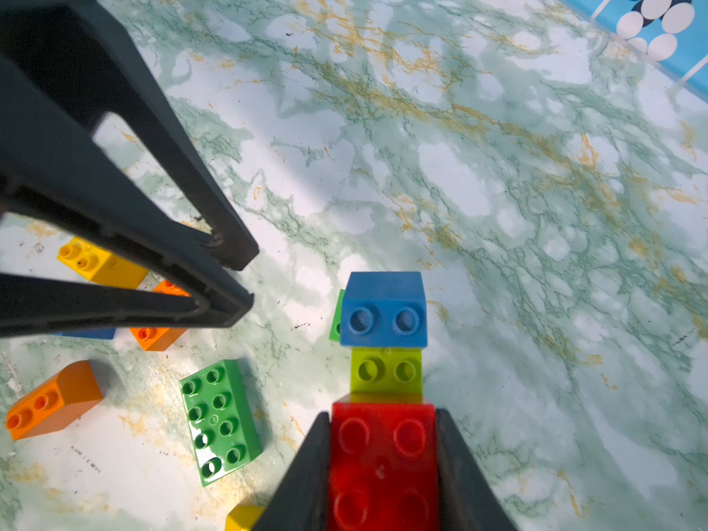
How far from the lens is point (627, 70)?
0.29m

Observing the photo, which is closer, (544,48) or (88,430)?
(88,430)

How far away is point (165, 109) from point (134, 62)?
0.01 metres

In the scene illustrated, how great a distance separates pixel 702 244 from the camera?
0.761 feet

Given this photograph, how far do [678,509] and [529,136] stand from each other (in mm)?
280

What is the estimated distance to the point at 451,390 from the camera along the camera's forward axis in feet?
0.69

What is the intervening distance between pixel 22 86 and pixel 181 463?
0.735ft

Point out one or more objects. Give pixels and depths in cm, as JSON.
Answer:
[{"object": "lime brick", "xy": [385, 371], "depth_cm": 10.7}, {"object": "blue brick", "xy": [382, 308], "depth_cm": 10.5}, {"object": "red brick", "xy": [381, 460], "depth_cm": 8.4}]

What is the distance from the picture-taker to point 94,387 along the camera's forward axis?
220mm

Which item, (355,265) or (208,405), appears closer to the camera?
(208,405)

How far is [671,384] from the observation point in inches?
8.05

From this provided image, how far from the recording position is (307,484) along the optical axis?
66 mm

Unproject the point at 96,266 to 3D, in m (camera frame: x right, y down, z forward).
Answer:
(-0.175, 0.000, 0.213)

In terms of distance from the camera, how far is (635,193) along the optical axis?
0.25 meters

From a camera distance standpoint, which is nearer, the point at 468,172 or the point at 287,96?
the point at 468,172

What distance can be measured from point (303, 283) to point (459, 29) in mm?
299

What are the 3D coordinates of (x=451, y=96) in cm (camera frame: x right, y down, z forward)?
(9.6, -15.4, 28.3)

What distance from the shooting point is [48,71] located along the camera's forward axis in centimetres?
8.3
